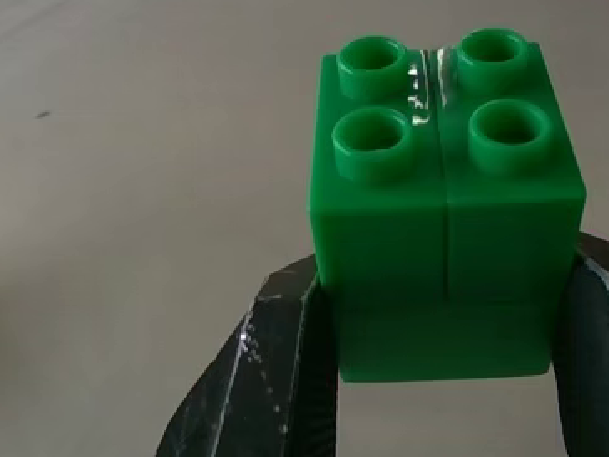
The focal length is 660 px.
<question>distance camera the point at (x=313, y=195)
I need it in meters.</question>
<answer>Around 0.079 m.</answer>
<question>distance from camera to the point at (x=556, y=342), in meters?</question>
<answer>Around 0.087 m.</answer>
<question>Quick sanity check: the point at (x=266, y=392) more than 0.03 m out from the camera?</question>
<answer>Yes.</answer>
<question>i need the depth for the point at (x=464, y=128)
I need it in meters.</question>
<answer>Around 0.083 m.</answer>
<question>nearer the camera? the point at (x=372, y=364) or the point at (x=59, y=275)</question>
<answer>The point at (x=372, y=364).</answer>
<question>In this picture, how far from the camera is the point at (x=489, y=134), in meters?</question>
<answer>Around 0.080 m.</answer>
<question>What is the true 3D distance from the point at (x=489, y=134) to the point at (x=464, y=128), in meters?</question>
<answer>Around 0.004 m.</answer>
